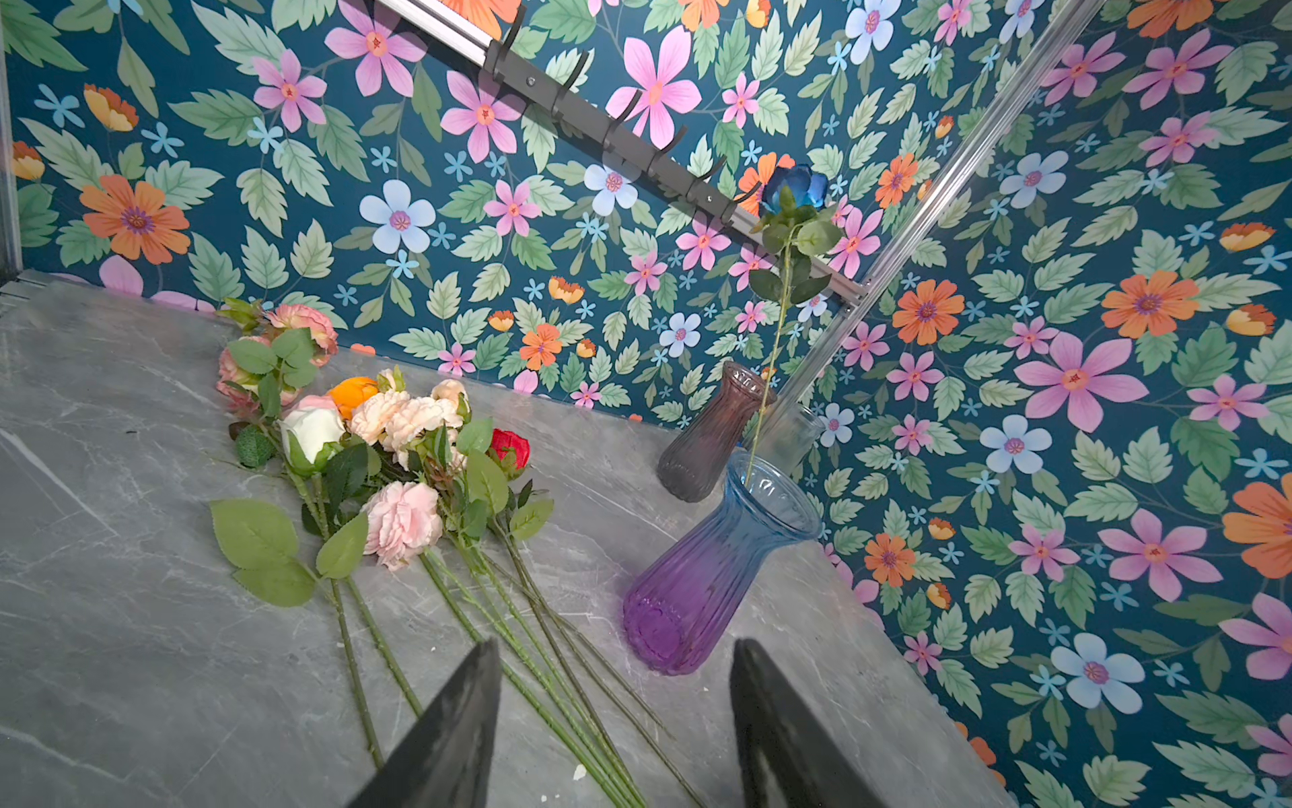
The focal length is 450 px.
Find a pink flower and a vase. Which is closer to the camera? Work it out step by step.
Pink flower: at (1079, 380), depth ≈ 66.9 cm
Vase: at (684, 598), depth ≈ 44.6 cm
Depths: 44.6 < 66.9
Answer: vase
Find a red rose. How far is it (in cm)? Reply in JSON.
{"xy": [509, 447], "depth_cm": 56.7}
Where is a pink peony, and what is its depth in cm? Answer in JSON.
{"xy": [406, 526], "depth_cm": 40.2}
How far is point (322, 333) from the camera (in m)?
0.518
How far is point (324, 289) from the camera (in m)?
0.608
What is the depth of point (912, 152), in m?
0.804
